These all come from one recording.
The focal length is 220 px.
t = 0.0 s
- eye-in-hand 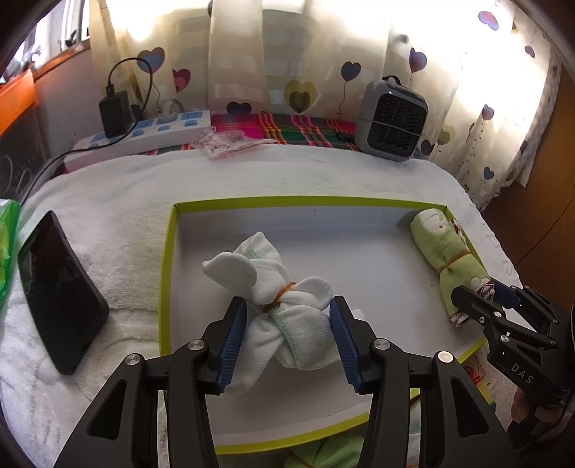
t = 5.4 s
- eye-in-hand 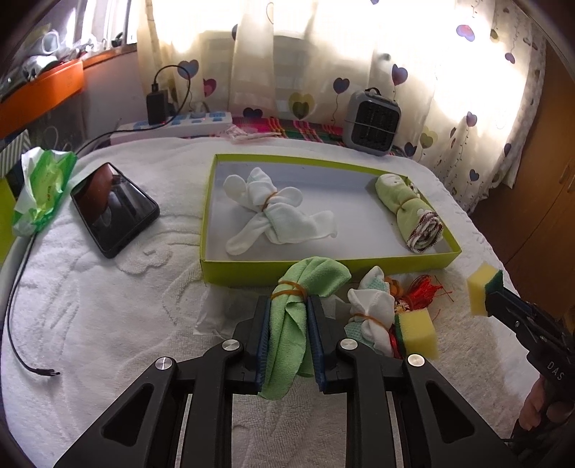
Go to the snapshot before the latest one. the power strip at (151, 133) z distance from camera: 24.2 cm
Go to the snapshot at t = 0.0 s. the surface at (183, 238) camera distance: 15.2 cm
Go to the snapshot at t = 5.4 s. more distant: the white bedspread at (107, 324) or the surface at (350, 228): the surface at (350, 228)
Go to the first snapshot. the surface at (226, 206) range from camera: 15.1 cm
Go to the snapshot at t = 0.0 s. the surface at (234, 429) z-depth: 9.1 cm
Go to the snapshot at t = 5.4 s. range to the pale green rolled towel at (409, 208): 22.5 cm
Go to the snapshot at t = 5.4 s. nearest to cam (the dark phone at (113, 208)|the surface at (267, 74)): the dark phone at (113, 208)
